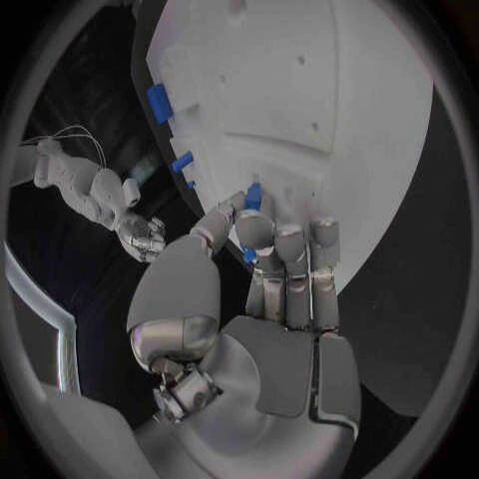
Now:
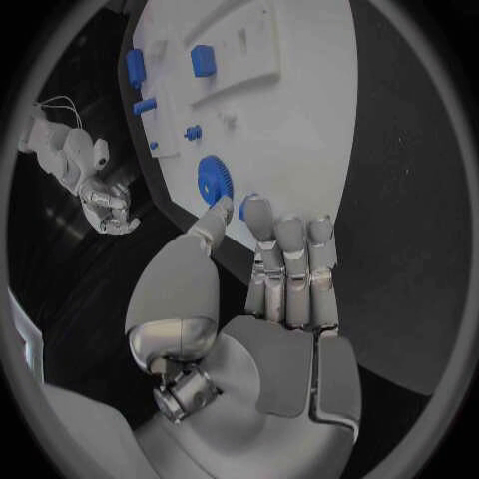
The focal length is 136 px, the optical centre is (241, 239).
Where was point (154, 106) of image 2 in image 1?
[191, 159]
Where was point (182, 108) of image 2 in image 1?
[222, 180]
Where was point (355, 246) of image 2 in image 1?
[344, 314]
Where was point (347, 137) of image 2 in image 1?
[349, 278]
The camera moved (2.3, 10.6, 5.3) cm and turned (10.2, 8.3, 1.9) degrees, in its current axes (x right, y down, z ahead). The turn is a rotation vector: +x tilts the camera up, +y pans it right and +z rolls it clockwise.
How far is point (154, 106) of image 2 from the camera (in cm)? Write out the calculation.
Same point in image 1: (191, 159)
Lens distortion: too large to triangulate
Estimated depth ~ 14.6 cm
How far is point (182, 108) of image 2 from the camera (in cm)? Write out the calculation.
Same point in image 1: (222, 180)
Lens distortion: too large to triangulate
Estimated depth ~ 13.6 cm
